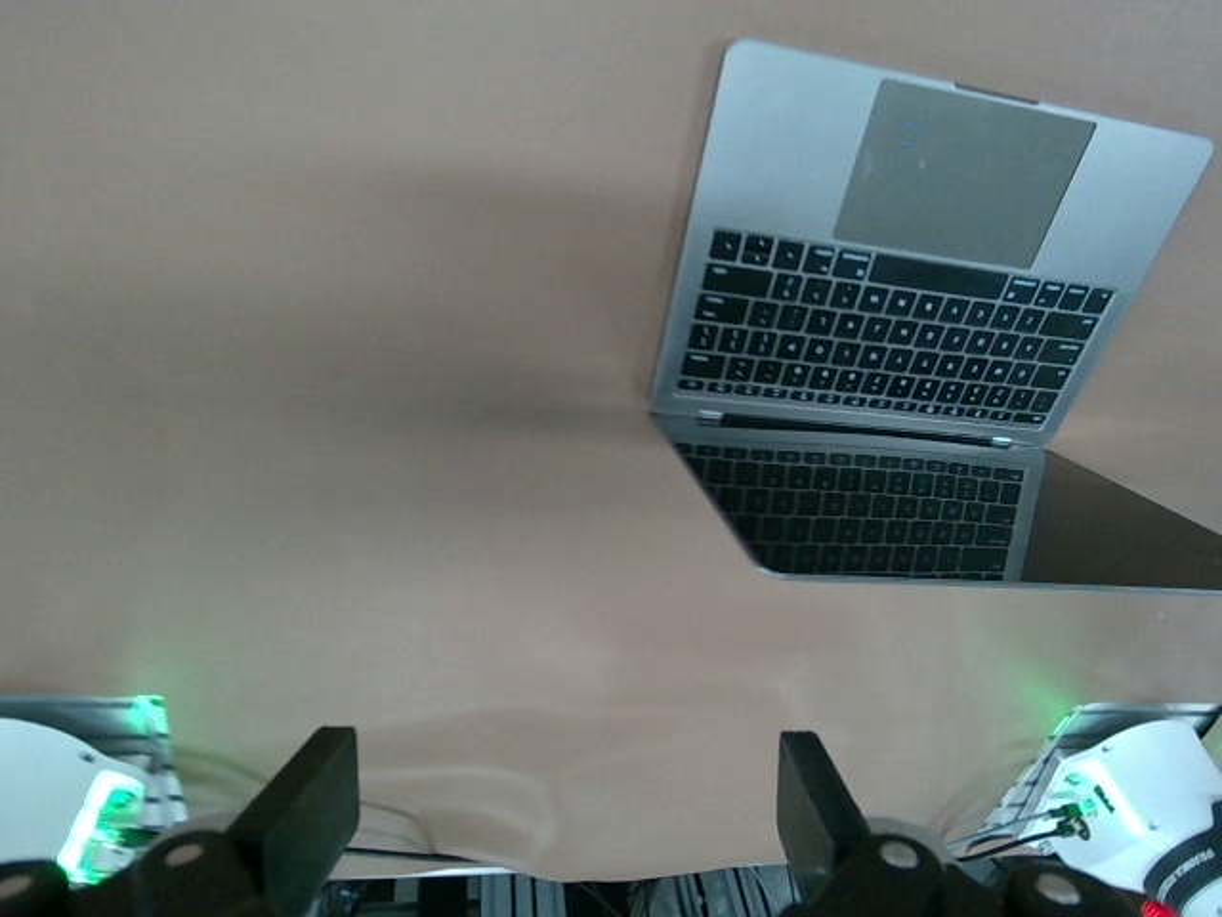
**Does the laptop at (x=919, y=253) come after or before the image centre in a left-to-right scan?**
after

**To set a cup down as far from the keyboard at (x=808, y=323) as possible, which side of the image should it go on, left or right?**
left

